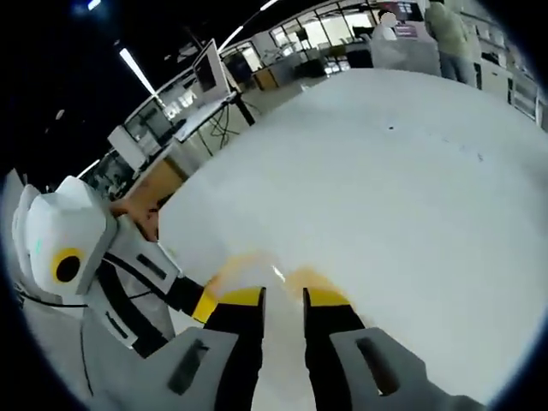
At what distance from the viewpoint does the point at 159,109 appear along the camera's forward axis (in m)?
3.351

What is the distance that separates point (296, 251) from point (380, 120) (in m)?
0.367

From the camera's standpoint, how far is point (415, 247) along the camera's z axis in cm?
17.3

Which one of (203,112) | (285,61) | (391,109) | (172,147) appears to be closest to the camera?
(391,109)

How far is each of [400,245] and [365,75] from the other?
33.12 inches

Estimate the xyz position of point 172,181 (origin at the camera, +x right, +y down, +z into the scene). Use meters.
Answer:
(-1.272, -0.325, 1.852)

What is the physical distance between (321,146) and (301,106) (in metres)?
0.326

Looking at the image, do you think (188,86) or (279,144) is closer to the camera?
(279,144)

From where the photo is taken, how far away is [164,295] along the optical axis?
9.9 centimetres

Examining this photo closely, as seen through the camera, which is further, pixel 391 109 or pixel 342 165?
pixel 391 109

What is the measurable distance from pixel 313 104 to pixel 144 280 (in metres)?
0.672

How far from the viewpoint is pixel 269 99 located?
11.332 ft

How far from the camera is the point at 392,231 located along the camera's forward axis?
200 millimetres

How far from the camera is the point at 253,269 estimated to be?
0.257 meters

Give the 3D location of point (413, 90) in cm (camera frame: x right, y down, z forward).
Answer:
(45.6, -40.7, 39.5)

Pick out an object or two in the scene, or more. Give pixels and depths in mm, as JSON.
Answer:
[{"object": "container", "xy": [248, 261], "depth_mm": 269}, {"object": "monitor", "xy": [208, 68], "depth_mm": 541}]

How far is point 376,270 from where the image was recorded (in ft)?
0.598

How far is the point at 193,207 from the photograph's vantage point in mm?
460
